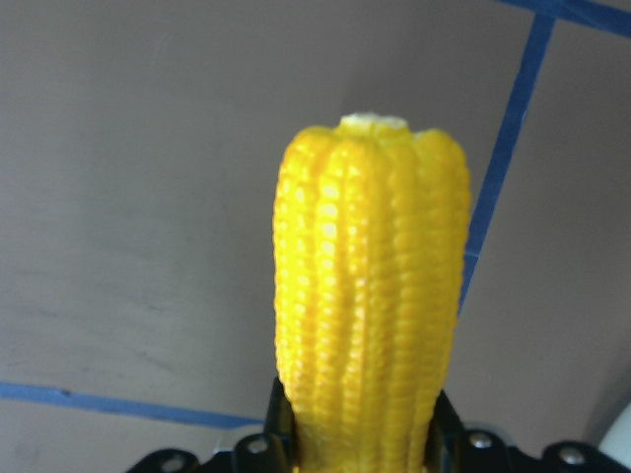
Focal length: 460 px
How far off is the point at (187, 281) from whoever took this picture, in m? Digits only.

0.211

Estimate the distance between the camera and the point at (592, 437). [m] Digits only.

0.251

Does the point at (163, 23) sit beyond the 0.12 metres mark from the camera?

Yes

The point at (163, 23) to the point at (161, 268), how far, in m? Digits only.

0.103

